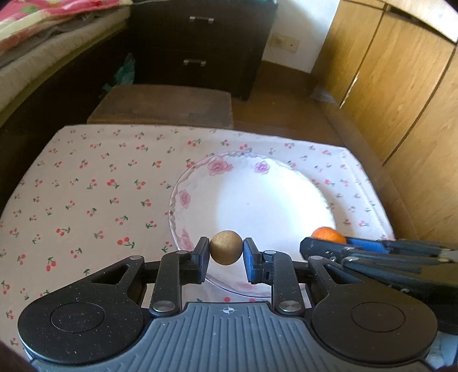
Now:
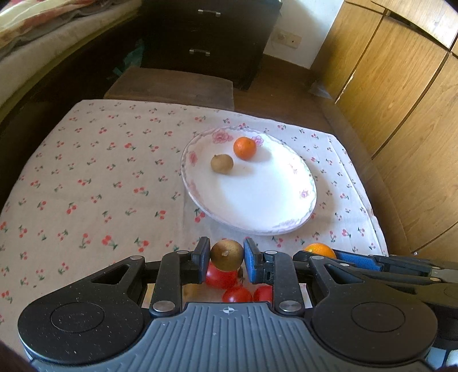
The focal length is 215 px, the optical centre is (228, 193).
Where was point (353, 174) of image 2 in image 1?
[371, 194]
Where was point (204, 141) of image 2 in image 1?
[198, 175]
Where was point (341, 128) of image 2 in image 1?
[349, 134]
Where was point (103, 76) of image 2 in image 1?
[90, 96]
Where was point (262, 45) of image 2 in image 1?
[260, 51]
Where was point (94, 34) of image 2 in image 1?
[76, 51]
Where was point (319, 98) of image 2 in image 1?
[322, 103]
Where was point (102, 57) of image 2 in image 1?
[88, 75]
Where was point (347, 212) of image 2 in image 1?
hidden
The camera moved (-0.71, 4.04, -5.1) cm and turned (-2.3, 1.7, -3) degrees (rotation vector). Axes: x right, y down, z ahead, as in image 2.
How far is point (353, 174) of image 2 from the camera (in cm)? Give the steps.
Same point in image 1: (371, 194)
Lens distortion: too large to triangulate
Estimated depth ≈ 38.4 cm
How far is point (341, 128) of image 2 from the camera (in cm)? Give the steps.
Same point in image 1: (349, 134)
Lens distortion: too large to triangulate
Estimated depth ≈ 94.2 cm
